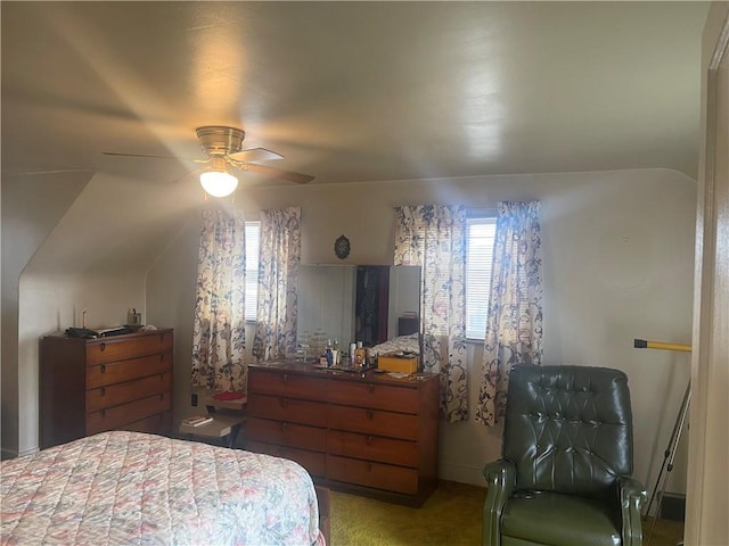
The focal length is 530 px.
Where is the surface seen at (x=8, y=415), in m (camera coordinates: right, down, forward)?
(-2.99, 1.20, 4.46)

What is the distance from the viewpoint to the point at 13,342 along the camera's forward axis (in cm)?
439

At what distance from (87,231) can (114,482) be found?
2.71 m

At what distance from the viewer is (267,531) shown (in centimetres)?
223

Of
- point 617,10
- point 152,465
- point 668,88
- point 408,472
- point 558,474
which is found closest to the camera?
point 617,10

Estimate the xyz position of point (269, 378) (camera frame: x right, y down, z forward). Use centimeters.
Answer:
(-76, 84, 423)

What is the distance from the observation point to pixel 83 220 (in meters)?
4.23

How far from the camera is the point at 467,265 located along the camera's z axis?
164 inches

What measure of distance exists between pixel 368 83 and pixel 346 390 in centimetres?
248

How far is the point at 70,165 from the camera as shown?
12.5 ft

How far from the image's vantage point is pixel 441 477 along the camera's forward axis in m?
4.26

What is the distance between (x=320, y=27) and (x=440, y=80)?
58cm

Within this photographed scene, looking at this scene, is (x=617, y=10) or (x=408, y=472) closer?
(x=617, y=10)

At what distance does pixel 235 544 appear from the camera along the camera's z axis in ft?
6.71

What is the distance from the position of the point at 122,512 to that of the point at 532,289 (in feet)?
9.70

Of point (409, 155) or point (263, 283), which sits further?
point (263, 283)

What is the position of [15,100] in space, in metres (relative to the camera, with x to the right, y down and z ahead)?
(-1.56, -0.77, 2.38)

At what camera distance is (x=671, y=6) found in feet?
4.73

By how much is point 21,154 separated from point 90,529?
2.66 m

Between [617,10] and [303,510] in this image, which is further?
[303,510]

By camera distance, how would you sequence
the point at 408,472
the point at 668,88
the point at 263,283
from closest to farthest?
1. the point at 668,88
2. the point at 408,472
3. the point at 263,283

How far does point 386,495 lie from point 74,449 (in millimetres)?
2102

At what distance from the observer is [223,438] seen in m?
4.50
